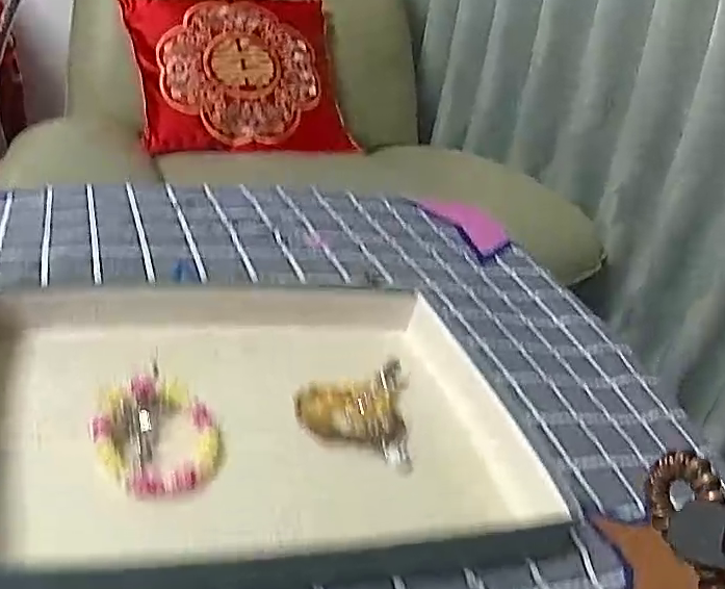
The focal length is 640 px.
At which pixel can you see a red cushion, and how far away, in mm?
(238, 71), 1152 mm

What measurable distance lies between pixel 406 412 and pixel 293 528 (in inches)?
4.84

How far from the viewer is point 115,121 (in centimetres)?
113.9

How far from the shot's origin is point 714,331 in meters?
0.893

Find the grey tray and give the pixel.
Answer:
(258, 564)

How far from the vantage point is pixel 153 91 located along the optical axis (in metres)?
1.108

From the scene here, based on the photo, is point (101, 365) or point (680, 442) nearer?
point (101, 365)

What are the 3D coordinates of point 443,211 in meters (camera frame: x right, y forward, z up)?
(0.097, 0.756, 0.100)

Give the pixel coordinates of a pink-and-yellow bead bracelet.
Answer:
[154, 439]

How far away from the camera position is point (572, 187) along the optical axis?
48.44 inches

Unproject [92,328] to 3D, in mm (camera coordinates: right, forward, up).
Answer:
(-166, 373, -17)

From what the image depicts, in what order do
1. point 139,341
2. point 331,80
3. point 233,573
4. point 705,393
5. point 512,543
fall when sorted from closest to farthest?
point 233,573 < point 512,543 < point 139,341 < point 705,393 < point 331,80

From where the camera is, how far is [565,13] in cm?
117.0

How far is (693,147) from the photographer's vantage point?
2.991 ft

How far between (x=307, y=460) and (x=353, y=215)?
0.380m

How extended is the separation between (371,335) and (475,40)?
3.898 feet

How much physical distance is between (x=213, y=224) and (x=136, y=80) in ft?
2.434

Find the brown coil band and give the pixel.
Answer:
(674, 469)

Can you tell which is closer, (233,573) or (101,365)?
(233,573)

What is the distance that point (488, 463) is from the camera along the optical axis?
362 mm

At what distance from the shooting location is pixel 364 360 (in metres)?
0.420
